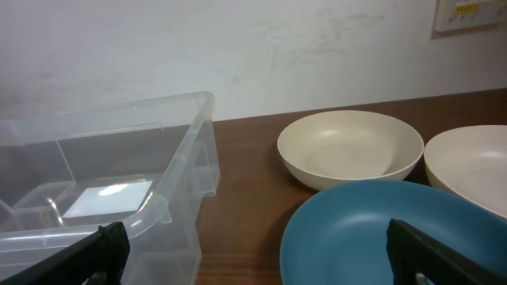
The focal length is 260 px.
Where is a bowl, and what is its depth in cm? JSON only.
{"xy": [342, 146], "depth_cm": 45.0}
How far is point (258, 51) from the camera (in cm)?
56.4
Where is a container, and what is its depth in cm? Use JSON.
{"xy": [109, 165], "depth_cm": 45.5}
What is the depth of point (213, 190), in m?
0.386
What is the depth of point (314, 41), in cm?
54.6
